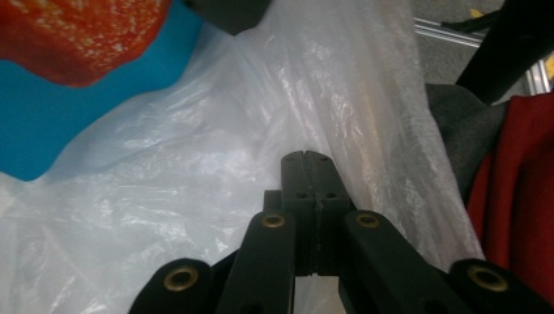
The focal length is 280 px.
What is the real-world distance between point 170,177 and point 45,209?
0.125ft

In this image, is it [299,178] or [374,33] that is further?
[374,33]

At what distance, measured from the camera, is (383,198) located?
0.11 meters

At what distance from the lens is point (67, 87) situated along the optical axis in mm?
93

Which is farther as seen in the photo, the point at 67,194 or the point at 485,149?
the point at 485,149

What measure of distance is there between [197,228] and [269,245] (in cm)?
4.0

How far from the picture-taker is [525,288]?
0.172 ft

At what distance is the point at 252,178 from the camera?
10.2 cm

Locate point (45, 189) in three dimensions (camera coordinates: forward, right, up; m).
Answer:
(0.089, -0.074, -0.010)

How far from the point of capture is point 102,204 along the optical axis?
91mm

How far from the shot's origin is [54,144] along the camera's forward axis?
0.10 meters

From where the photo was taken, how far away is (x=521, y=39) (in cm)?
30.7

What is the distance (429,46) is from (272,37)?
1.21 m

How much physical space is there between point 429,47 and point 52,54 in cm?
128.0

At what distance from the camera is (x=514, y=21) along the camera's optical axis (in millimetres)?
296

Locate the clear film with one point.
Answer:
(197,196)

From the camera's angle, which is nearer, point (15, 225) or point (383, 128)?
point (15, 225)

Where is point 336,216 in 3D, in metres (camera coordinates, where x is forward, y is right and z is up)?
(0.075, 0.016, -0.016)
